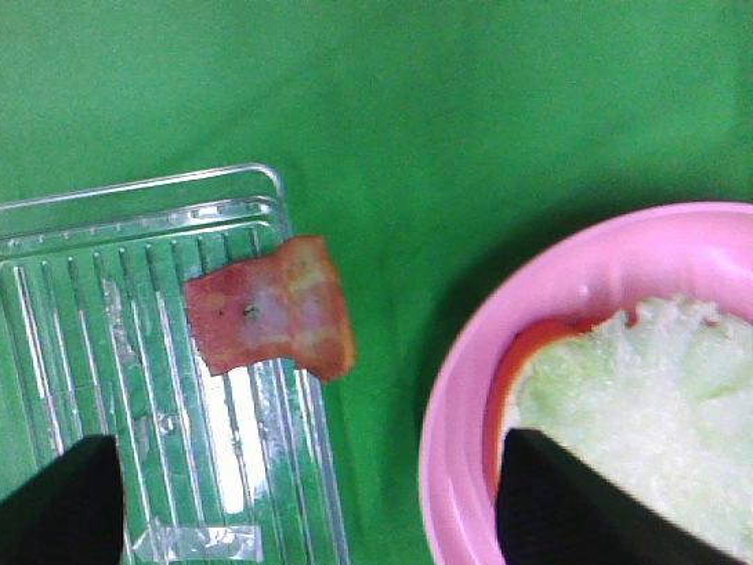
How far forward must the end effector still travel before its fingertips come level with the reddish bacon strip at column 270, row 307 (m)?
approximately 0.161m

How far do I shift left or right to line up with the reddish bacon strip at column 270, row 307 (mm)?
13mm left

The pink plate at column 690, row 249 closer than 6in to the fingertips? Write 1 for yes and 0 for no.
0

